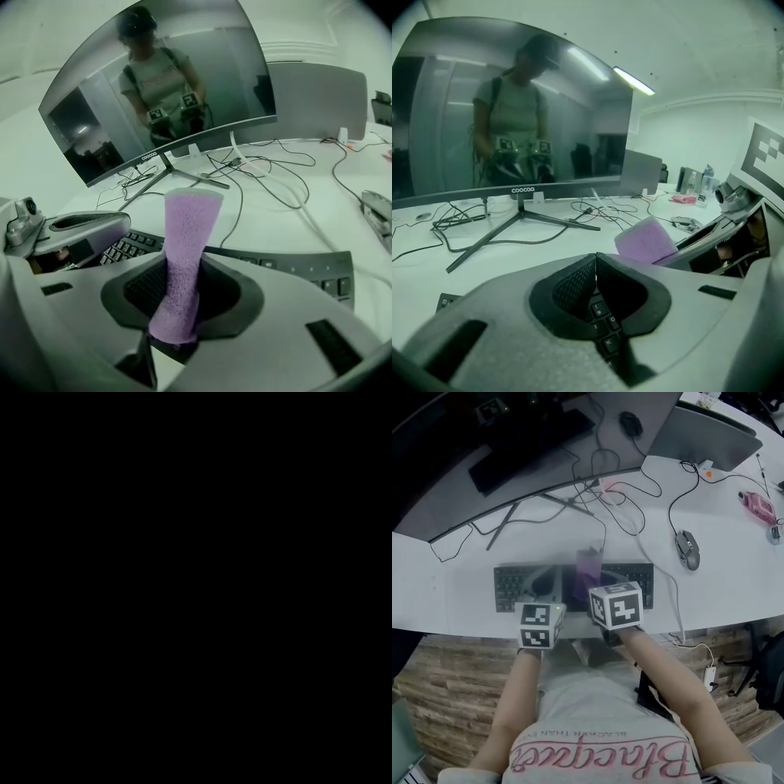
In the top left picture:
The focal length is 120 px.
the purple cloth at (x=188, y=231) depth from viewpoint - 9.5 cm.
the surface at (x=102, y=112) depth from viewpoint - 18.7 cm.
the surface at (x=86, y=207) depth from viewpoint - 48.5 cm.
the surface at (x=95, y=203) depth from viewpoint - 47.9 cm.
the surface at (x=261, y=148) depth from viewpoint - 34.1 cm.
